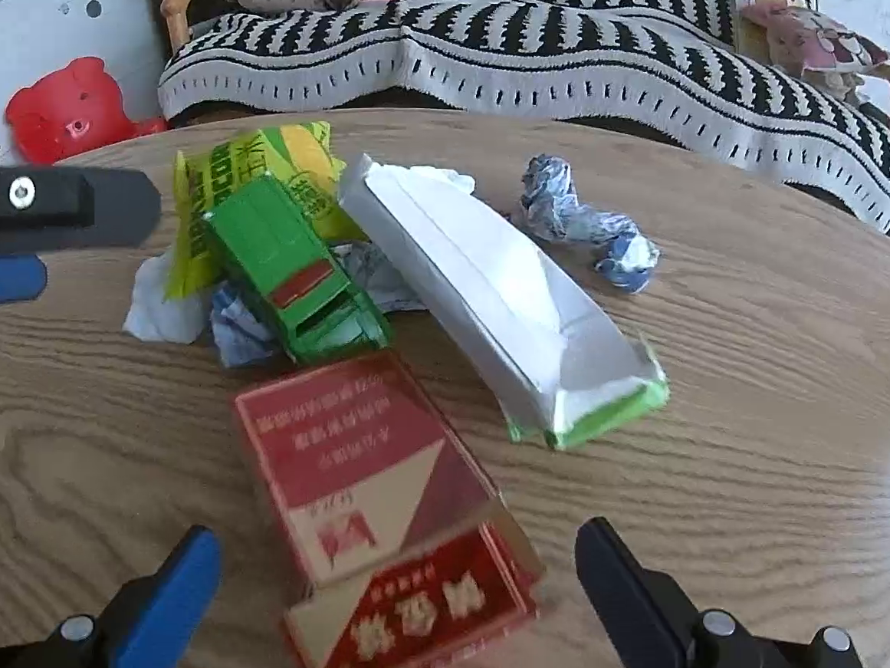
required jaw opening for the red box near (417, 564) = 5.1 cm
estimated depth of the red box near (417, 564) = 10.2 cm
